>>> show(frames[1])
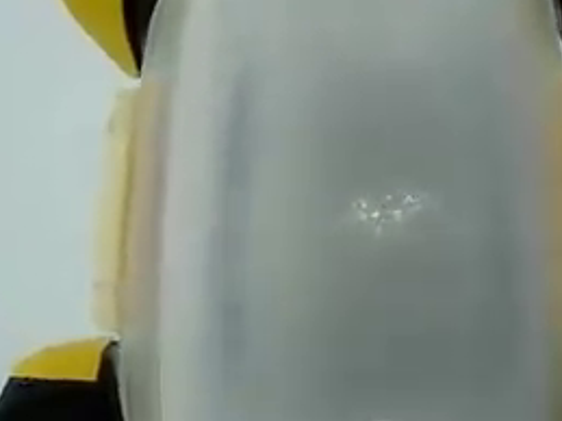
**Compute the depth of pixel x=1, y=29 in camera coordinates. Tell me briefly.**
The depth of pixel x=1, y=29 is 23.9 cm.

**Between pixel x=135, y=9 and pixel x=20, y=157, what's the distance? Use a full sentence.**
The real-world distance between pixel x=135, y=9 and pixel x=20, y=157 is approximately 15.1 cm.

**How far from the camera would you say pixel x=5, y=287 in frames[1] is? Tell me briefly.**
The depth at pixel x=5, y=287 in frames[1] is 21.0 cm.

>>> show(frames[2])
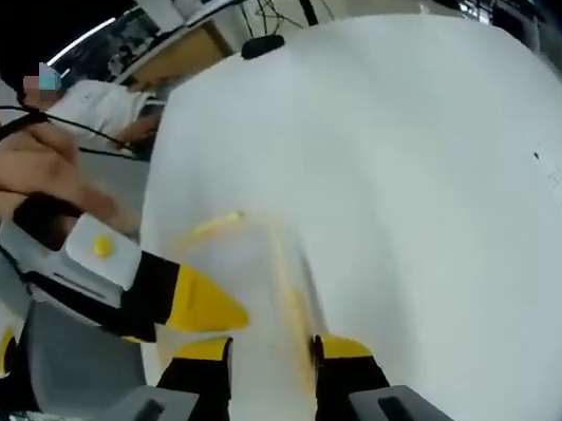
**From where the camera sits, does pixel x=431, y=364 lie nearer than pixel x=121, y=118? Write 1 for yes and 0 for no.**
1

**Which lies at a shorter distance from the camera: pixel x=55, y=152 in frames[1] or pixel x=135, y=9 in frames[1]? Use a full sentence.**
Of the two, pixel x=55, y=152 in frames[1] and pixel x=135, y=9 in frames[1], the one nearest the camera is pixel x=135, y=9 in frames[1].

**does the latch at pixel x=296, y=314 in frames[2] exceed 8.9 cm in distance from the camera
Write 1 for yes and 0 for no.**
1

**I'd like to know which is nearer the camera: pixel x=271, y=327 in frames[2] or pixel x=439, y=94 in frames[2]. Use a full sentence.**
Of pixel x=271, y=327 in frames[2] and pixel x=439, y=94 in frames[2], nearest the camera position is pixel x=271, y=327 in frames[2].

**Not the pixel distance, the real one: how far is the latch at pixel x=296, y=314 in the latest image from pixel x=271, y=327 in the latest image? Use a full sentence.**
The latch at pixel x=296, y=314 in the latest image and pixel x=271, y=327 in the latest image sit about 2.7 cm from each other.

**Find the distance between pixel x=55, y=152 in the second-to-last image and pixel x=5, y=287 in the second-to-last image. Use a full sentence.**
A string stretched from pixel x=55, y=152 in the second-to-last image to pixel x=5, y=287 in the second-to-last image would measure 7.7 cm.

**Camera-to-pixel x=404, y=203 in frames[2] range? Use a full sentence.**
Pixel x=404, y=203 in frames[2] lies at roughly 18.7 cm from the camera.

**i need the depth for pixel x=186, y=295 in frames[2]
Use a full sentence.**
Looking through the camera, pixel x=186, y=295 in frames[2] is about 7.8 cm away.

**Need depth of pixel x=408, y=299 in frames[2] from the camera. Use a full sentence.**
The z-distance from the camera to pixel x=408, y=299 in frames[2] is 15.3 cm.

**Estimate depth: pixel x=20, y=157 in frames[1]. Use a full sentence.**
The estimated depth of pixel x=20, y=157 in frames[1] from the camera is 21.6 cm.

